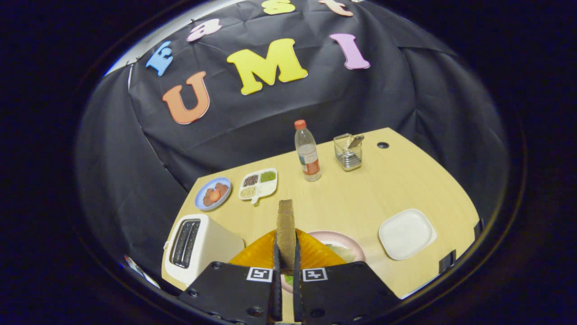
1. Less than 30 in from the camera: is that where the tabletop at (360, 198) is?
yes
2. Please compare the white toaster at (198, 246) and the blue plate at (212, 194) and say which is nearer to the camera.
the white toaster
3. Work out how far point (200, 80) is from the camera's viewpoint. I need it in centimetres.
53.8 cm
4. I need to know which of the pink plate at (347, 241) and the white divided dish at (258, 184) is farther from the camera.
the white divided dish
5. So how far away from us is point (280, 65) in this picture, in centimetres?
57.0 cm
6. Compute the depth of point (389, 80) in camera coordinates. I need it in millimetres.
595 mm
